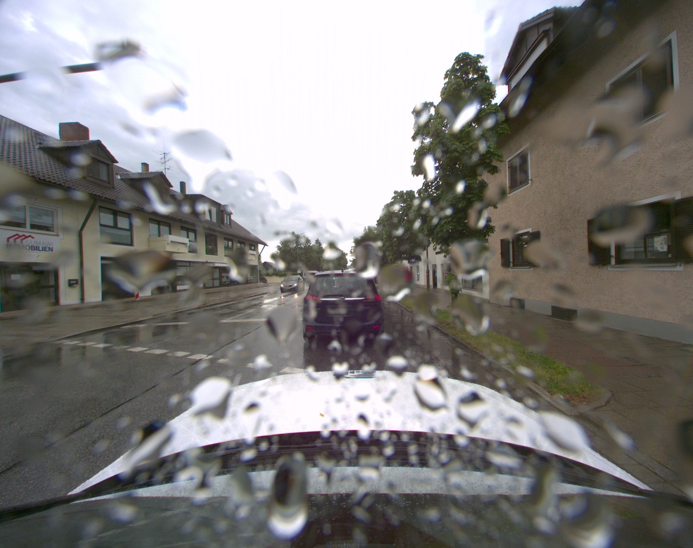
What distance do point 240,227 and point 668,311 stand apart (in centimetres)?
4059

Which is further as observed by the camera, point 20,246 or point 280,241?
point 280,241

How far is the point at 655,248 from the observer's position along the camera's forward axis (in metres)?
5.24

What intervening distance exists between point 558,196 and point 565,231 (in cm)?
110

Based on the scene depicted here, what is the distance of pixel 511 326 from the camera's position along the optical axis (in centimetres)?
687

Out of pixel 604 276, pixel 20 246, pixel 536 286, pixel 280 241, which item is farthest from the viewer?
pixel 280 241

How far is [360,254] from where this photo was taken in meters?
54.1

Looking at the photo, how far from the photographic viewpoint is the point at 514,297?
10044 millimetres

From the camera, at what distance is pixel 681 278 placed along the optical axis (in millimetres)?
4721

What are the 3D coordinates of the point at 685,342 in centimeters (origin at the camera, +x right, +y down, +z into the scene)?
(596, 124, 462)

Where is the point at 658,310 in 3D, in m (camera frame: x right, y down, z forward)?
(6.05, 0.74, 5.11)

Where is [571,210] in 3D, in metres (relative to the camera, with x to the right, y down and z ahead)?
(6.07, -1.68, 7.14)

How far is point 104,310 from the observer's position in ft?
41.0

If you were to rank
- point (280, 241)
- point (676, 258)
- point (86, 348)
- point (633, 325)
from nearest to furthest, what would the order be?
point (676, 258) < point (633, 325) < point (86, 348) < point (280, 241)

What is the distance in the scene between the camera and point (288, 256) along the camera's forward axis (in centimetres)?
5512

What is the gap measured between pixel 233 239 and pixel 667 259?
109 ft

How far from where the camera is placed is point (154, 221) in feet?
63.4

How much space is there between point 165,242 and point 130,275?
9.71 ft

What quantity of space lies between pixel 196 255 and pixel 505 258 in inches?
969

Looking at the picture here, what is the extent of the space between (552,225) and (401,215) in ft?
24.7

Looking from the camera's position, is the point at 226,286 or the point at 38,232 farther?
the point at 226,286

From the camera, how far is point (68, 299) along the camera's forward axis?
43.8 ft

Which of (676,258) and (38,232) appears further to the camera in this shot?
(38,232)
